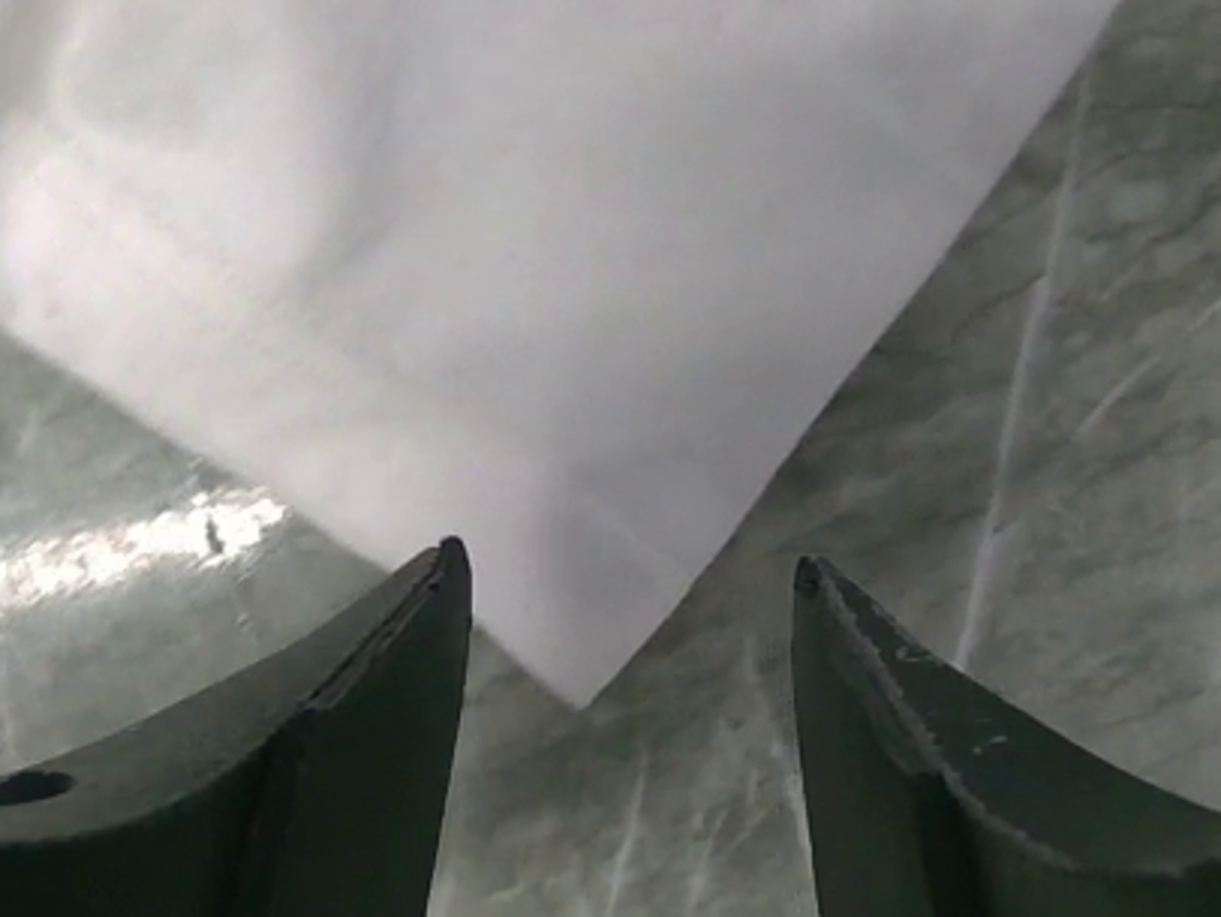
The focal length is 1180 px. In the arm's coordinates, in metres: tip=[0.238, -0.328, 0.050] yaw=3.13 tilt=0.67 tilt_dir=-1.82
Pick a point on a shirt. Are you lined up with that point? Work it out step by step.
Shirt: pixel (530, 106)
Where the gripper would land if lowered vertically: (595, 495)
Error right in the image ≈ -0.010 m
Error up in the image ≈ 0.059 m
Image right, in the arm's axes = (cos(yaw), sin(yaw)) = (cos(3.13), sin(3.13)) = (-1.000, 0.012)
Image up, in the arm's axes = (-sin(yaw), cos(yaw)) = (-0.012, -1.000)
Move = error right × image right + error up × image up = -0.010 × (-1.000, 0.012) + 0.059 × (-0.012, -1.000) = (0.009, -0.059) m
Target = tip + move = (0.238, -0.328) + (0.009, -0.059) = (0.247, -0.387) m
Distance to move = √(0.009² + (-0.059)²) = 0.060 m
Lined up (within 0.02 m)? 0.060 ≥ 0.02, so no
